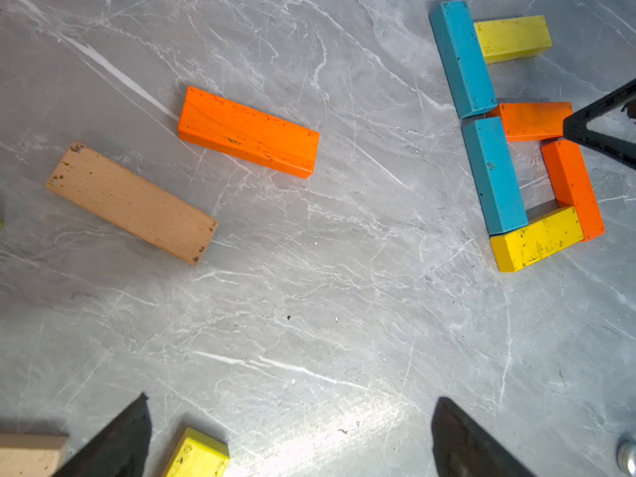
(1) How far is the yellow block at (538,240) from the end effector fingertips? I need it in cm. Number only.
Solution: 26.5
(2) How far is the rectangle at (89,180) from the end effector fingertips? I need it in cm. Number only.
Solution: 15.7
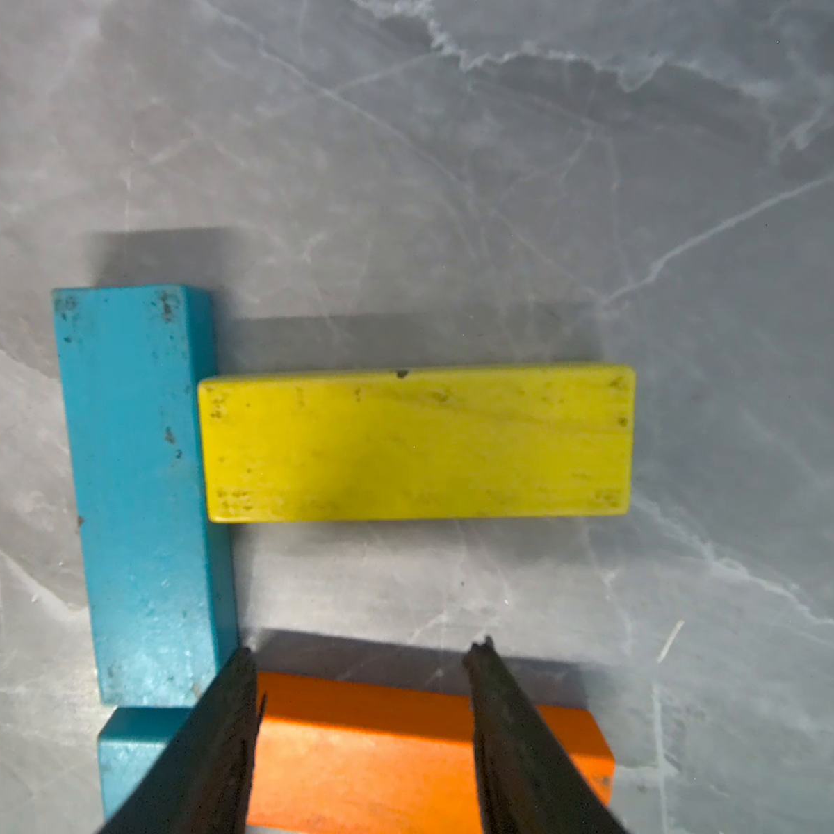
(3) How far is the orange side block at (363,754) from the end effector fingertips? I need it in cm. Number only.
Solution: 3.0
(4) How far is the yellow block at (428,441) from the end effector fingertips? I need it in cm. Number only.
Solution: 4.6
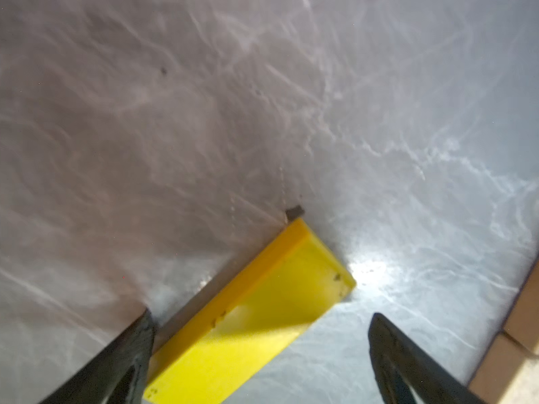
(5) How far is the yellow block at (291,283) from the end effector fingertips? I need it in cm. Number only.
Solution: 2.8
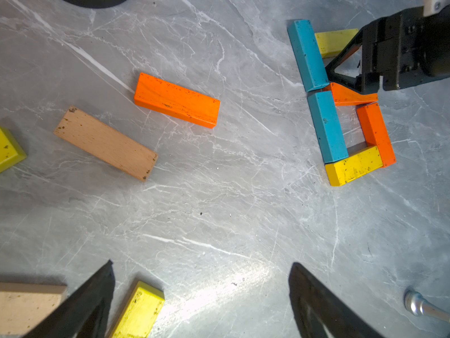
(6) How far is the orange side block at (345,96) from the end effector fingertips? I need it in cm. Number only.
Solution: 30.0
